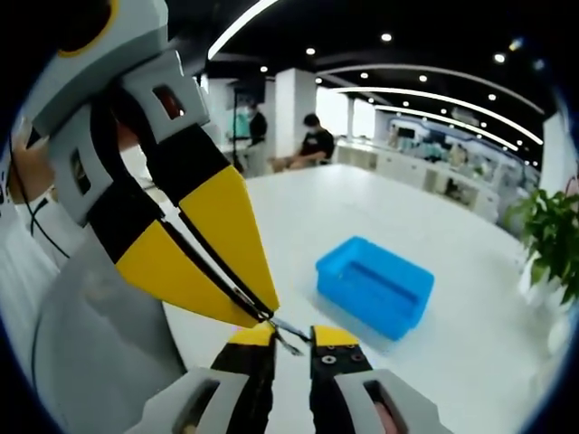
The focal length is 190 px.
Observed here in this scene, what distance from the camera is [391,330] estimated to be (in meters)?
0.211

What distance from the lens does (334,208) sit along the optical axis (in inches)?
23.09

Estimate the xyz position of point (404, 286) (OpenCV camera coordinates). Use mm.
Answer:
(200, 99, 289)

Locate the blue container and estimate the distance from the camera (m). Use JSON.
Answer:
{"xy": [375, 285], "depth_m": 0.304}

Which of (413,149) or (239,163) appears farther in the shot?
(413,149)

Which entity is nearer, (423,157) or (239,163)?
(239,163)

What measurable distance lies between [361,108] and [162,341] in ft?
21.037

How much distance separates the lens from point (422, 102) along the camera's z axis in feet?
11.174

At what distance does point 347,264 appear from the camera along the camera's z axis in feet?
1.149

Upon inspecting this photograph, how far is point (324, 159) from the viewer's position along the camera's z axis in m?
2.169

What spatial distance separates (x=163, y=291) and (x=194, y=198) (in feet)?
0.106

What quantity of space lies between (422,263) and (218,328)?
1.367 feet

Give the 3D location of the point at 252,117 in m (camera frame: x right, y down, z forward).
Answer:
(-0.507, -1.467, 2.138)

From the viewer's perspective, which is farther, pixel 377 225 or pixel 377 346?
pixel 377 225

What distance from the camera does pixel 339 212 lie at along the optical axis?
0.567m

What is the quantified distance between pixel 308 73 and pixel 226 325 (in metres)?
4.326

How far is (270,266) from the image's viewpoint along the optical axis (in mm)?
352

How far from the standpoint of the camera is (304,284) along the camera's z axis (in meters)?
0.314
